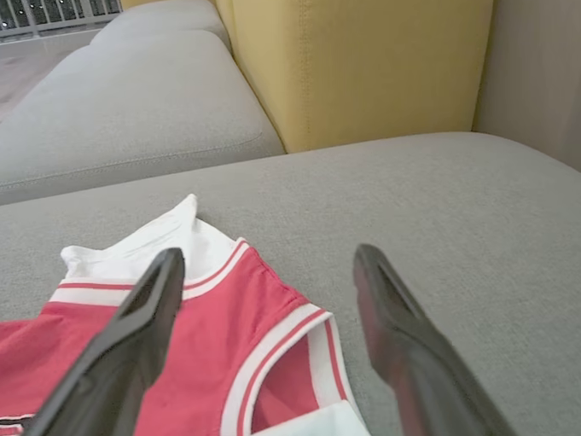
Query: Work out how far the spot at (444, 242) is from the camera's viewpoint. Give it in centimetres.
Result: 36.2 cm
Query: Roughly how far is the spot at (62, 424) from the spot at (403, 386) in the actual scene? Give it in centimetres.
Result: 5.9 cm
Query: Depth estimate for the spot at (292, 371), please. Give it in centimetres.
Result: 26.1 cm
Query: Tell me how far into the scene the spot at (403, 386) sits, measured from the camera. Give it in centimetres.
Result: 7.9 cm
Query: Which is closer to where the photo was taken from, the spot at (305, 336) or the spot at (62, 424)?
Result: the spot at (62, 424)
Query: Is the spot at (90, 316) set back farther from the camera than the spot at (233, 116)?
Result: no
